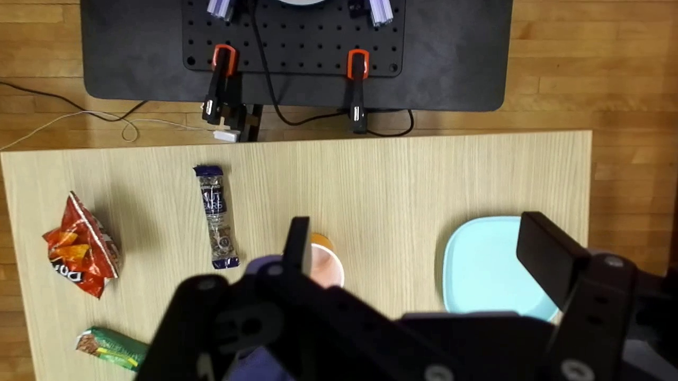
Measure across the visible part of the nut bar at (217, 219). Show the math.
True size ≈ 16.3 cm
Endpoints: (207, 165), (227, 268)
Size in pixels = √((227 - 207)² + (268 - 165)²) = 105 px
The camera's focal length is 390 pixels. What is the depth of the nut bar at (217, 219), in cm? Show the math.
Distance from the camera = focal length · true size / size in pixels = 390 · 16.3 / 105 = 60.5 cm
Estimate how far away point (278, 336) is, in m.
0.102
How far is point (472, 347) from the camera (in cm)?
8.4
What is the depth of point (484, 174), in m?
0.599
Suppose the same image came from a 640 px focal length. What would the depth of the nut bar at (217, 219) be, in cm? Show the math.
Distance from the camera = focal length · true size / size in pixels = 640 · 16.3 / 105 = 99.4 cm
